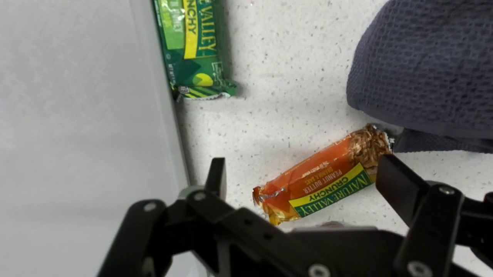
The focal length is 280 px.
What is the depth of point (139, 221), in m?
0.097
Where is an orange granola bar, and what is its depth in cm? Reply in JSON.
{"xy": [320, 175], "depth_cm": 23.0}
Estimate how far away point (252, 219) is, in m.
0.091
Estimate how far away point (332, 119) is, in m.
0.235
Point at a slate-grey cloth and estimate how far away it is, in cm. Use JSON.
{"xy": [423, 73], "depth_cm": 17.0}
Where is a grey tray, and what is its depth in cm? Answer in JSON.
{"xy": [84, 115], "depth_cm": 23.0}
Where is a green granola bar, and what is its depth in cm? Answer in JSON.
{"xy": [197, 49], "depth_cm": 18.7}
